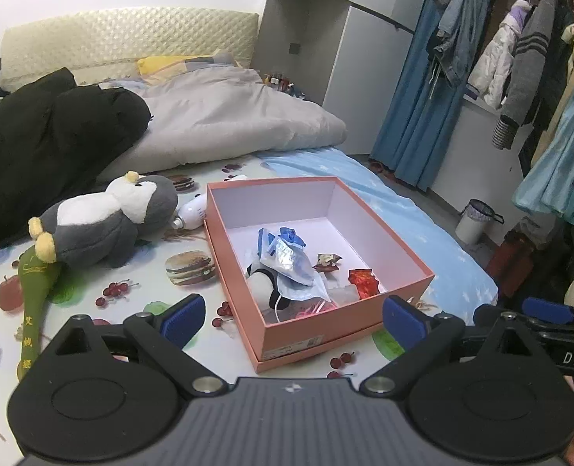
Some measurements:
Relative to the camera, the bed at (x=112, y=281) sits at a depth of 45.8 centimetres.
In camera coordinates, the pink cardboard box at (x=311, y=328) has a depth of 36.7 centimetres.
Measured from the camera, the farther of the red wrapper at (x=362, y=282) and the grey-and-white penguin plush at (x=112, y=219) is the red wrapper.
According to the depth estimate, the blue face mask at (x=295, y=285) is 46.8 centimetres from the camera.
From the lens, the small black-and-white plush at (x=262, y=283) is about 45.5 centimetres away.
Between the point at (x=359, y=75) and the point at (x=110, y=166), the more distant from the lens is the point at (x=359, y=75).
